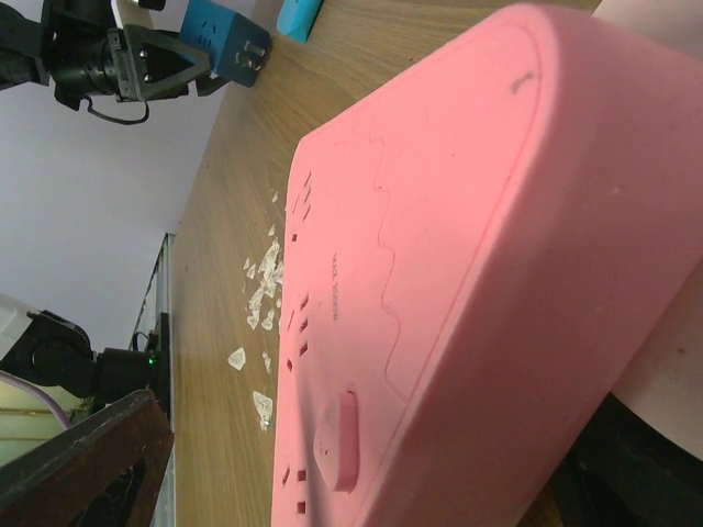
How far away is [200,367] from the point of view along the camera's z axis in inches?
14.96

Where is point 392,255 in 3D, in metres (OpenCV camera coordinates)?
(0.006, -0.002, 0.068)

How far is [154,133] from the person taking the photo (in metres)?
0.66

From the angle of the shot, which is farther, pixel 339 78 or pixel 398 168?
pixel 339 78

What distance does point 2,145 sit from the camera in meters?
0.60

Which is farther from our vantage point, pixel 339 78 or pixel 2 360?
pixel 2 360

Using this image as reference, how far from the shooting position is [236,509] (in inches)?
9.66

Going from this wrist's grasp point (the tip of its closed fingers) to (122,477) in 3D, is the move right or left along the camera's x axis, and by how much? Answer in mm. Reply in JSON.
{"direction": "left", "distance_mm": 44}

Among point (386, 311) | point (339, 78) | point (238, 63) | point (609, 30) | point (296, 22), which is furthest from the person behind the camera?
point (238, 63)

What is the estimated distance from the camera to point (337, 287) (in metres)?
0.09

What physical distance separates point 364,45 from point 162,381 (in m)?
0.41

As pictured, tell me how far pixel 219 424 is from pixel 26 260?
0.60 meters

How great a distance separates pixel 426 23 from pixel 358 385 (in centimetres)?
18.1

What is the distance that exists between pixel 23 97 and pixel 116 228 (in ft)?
0.74

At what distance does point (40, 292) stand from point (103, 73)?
0.47m

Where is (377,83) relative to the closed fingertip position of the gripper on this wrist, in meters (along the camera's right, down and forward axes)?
(0.012, -0.126, 0.125)

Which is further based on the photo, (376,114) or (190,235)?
(190,235)

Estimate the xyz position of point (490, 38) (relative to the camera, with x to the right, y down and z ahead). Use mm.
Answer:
(17, -28, 53)

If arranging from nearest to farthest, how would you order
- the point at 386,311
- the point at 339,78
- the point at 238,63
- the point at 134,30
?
the point at 386,311 → the point at 339,78 → the point at 134,30 → the point at 238,63

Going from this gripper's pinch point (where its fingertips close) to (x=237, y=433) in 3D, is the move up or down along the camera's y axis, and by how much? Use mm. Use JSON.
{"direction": "down", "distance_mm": 73}

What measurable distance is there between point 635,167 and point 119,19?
0.49 metres

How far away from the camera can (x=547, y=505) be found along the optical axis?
9.9cm

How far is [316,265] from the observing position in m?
0.10

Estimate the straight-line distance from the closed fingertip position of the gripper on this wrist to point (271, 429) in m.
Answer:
0.15

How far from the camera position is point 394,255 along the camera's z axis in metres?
0.07

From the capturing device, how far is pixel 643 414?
63 millimetres

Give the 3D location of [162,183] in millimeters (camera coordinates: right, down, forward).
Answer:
(-313, -133, 701)
